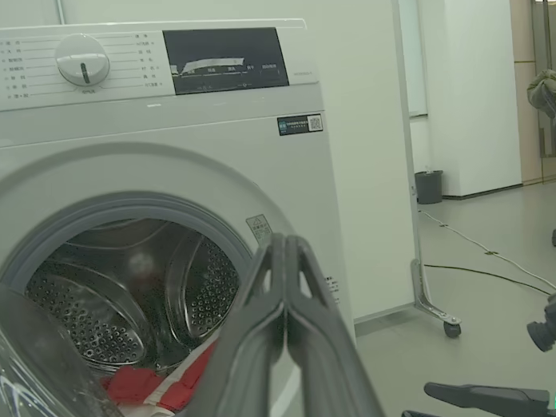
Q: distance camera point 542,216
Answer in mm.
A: 2156 millimeters.
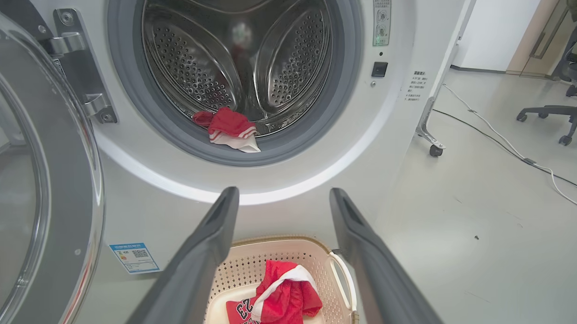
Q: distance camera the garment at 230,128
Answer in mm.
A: 385 millimeters.
